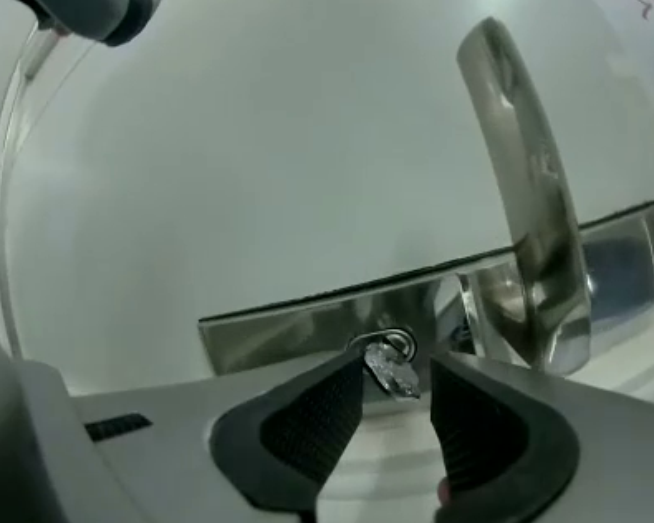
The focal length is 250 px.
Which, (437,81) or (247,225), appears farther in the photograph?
(247,225)

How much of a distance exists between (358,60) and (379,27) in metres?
0.03

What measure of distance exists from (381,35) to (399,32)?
0.043ft

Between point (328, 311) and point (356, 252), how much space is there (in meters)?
0.04

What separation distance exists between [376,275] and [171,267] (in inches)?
6.15

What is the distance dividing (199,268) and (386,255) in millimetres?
133

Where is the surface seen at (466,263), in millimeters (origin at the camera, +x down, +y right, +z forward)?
(3, 77, 124)

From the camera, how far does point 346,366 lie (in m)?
0.10

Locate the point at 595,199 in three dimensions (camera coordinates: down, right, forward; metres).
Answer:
(-0.035, 0.160, 0.092)

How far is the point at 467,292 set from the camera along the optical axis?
0.12 meters

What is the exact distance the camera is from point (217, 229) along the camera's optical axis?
0.17m

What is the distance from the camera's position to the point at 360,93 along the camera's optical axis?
5.40 inches

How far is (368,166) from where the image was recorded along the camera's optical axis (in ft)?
0.46

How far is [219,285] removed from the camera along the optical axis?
0.18m

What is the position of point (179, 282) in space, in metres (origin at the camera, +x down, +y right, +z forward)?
(0.017, -0.112, 0.188)

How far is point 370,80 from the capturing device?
0.13m

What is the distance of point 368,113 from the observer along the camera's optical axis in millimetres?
137

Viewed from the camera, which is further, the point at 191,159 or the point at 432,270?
the point at 191,159

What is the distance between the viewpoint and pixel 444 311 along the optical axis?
0.12 meters

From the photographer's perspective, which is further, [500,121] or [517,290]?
[517,290]

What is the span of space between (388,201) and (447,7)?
154 millimetres
